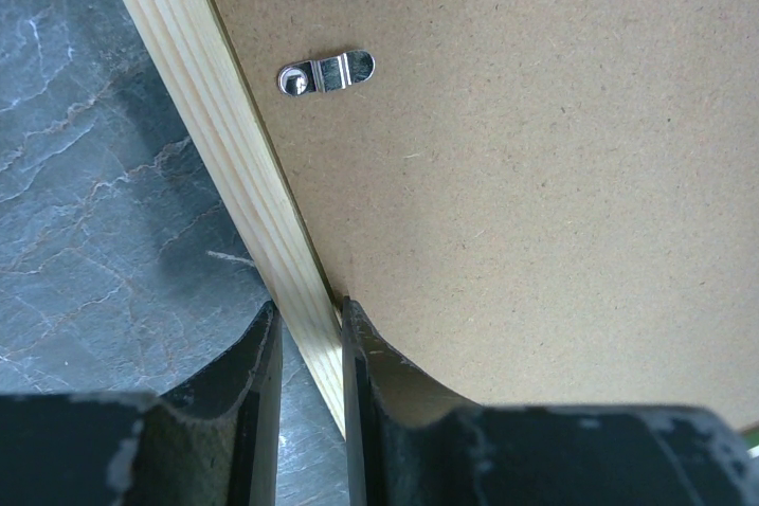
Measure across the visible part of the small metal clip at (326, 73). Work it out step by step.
Actual size ≈ 2.5 cm
Edge pixels: (279, 84), (374, 63)
Apparent size = √((374 − 279)² + (84 − 63)²) = 97 px
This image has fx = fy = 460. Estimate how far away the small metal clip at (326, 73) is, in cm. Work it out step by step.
Depth = focal length × actual size ÷ apparent size = 460 × 2.5 ÷ 97 = 11.9 cm
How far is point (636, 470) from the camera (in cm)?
3.1
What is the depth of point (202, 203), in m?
0.134
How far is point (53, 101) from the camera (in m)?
0.111
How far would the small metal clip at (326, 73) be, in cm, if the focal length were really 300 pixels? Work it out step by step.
Depth = focal length × actual size ÷ apparent size = 300 × 2.5 ÷ 97 = 7.7 cm
